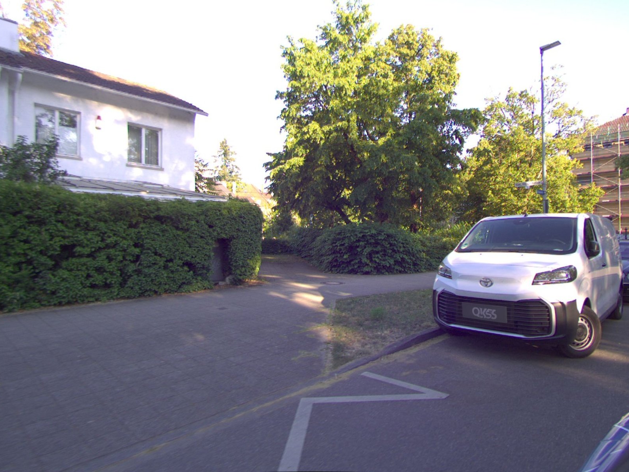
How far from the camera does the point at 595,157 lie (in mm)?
55773

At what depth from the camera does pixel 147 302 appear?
8377mm

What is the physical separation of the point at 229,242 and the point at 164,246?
6.43 feet

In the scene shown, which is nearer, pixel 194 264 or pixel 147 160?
pixel 194 264

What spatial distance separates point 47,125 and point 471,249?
13384mm

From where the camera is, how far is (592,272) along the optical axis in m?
5.06

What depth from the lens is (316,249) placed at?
19.6 m

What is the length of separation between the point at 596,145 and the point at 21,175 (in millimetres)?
67196

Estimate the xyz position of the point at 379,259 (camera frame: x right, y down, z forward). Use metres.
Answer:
(2.53, 0.90, 15.27)

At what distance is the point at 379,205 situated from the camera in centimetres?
2063

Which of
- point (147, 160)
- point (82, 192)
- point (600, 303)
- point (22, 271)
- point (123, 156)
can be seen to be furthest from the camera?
point (147, 160)

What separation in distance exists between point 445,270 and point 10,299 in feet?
25.5

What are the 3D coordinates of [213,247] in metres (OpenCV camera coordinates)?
(-2.86, 0.31, 11.08)

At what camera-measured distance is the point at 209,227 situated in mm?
10296

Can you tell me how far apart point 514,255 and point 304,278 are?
8.28 metres

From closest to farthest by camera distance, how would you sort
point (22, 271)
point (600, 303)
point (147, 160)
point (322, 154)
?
point (600, 303) → point (22, 271) → point (147, 160) → point (322, 154)

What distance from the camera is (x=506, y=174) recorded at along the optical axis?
23.9 metres

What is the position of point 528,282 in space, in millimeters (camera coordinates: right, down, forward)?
(2611, 547, 4769)

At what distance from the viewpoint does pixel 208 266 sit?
10.3 m

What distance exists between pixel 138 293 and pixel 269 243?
76.3ft

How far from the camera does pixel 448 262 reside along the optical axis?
567 cm

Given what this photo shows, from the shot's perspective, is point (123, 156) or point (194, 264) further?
point (123, 156)

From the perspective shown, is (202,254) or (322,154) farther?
(322,154)
